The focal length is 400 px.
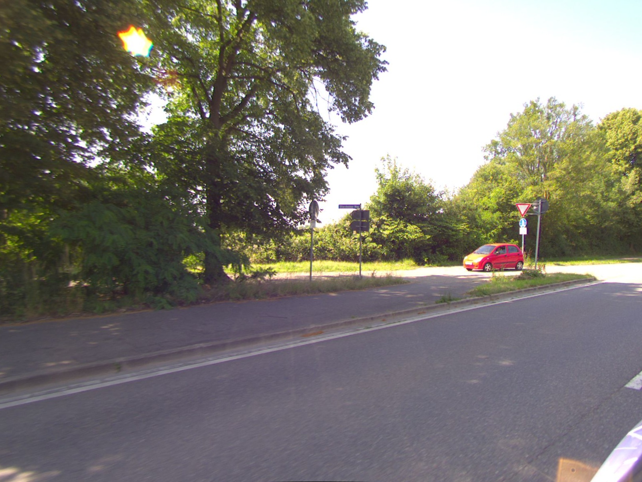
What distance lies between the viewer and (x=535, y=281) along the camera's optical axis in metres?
12.8

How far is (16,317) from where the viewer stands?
6448 millimetres

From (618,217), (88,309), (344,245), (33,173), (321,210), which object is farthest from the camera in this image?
(618,217)

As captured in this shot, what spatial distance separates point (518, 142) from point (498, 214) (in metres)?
7.85

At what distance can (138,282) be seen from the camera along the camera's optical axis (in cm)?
798

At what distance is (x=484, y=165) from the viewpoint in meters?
33.7

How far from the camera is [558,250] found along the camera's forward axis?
34268 mm

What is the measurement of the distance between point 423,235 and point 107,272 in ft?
69.7

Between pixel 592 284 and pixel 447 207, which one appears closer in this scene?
pixel 592 284

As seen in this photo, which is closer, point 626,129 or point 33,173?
point 33,173

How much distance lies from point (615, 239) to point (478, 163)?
20.7 m

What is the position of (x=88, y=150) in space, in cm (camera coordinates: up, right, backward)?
(187, -499, -855)

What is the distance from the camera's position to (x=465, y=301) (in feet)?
31.8

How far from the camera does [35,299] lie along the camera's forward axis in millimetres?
6617

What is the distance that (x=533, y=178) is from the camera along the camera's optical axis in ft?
113

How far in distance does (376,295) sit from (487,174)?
2757 centimetres

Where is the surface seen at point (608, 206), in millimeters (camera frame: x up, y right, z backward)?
(3404, 29765, -41155)

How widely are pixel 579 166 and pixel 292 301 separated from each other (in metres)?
31.6

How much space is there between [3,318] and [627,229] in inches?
2132

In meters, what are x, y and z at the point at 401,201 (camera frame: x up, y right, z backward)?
(2.53, 5.41, -26.56)

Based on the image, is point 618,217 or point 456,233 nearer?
point 456,233

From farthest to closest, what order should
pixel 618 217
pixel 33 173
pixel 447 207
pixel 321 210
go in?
pixel 618 217, pixel 447 207, pixel 321 210, pixel 33 173

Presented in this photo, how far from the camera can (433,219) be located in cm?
2857
